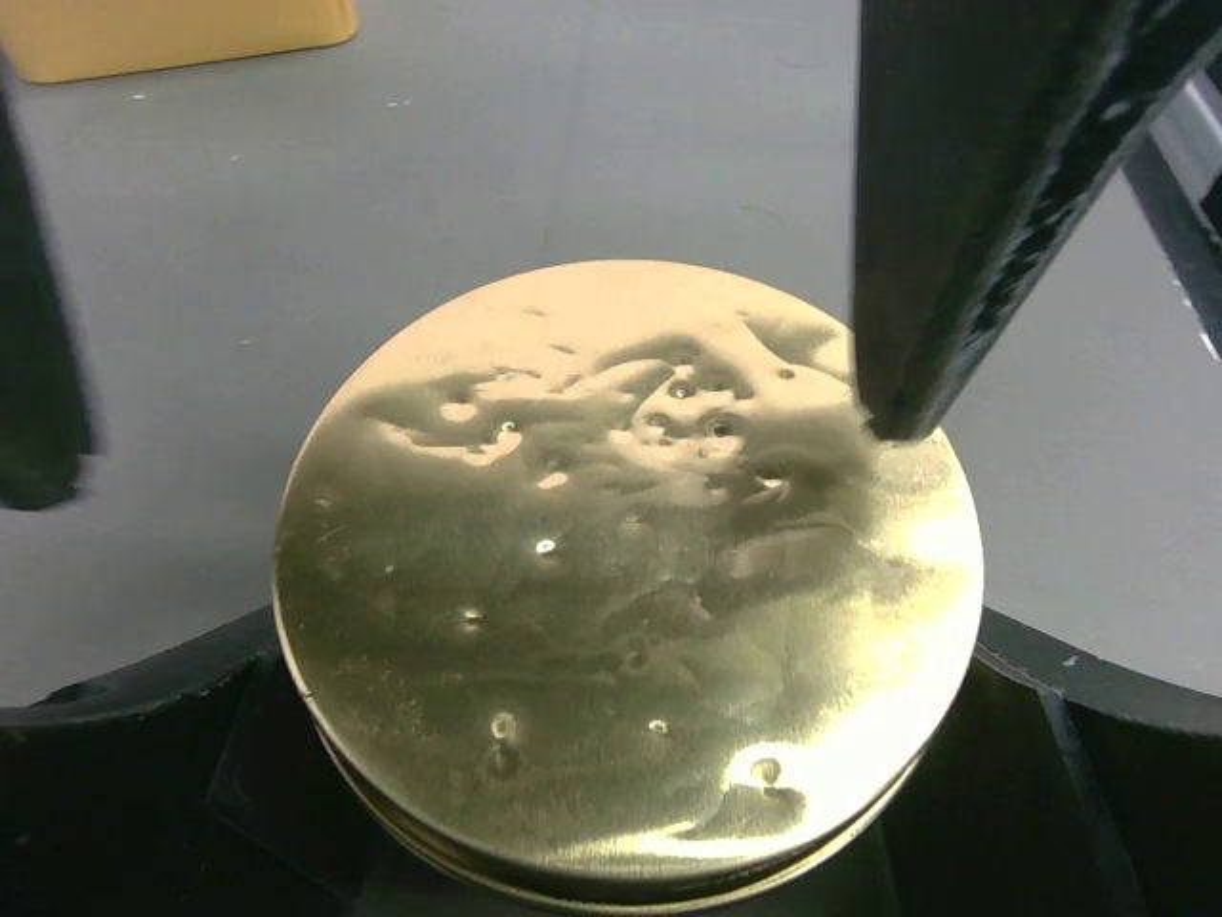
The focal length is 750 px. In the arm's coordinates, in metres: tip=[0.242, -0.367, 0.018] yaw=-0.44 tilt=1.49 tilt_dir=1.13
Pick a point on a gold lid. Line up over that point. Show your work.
Gold lid: at (625, 616)
Going straight down, the gripper lands at: (625, 555)
Offset right in the image ≈ 0.000 m
Offset up in the image ≈ -0.039 m
Image right, in the arm's axes = (cos(yaw), sin(yaw)) = (cos(-0.44), sin(-0.44)) = (0.905, -0.426)
Image up, in the arm's axes = (-sin(yaw), cos(yaw)) = (0.426, 0.905)
Move = offset right * image right + offset up * image up = 0.000 * (0.905, -0.426) + (-0.039) * (0.426, 0.905) = (-0.017, -0.035) m
Target = tip + move = (0.242, -0.367) + (-0.017, -0.035) = (0.225, -0.402) m
Distance to move = sqrt((-0.017)^2 + (-0.035)^2) = 0.039 m
Lined up before the move (within 0.02 m)? 0.039 >= 0.02, so no
